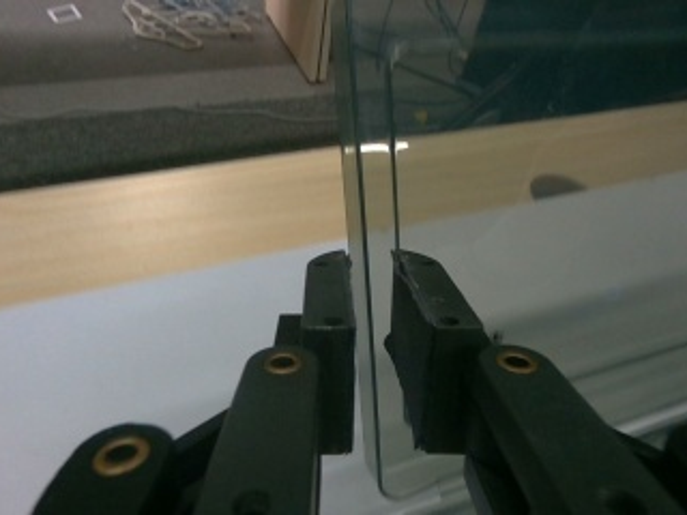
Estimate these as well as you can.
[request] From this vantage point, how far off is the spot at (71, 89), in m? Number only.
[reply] 1.44
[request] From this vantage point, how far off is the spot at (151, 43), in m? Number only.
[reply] 1.69
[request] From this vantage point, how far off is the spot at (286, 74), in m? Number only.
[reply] 1.67
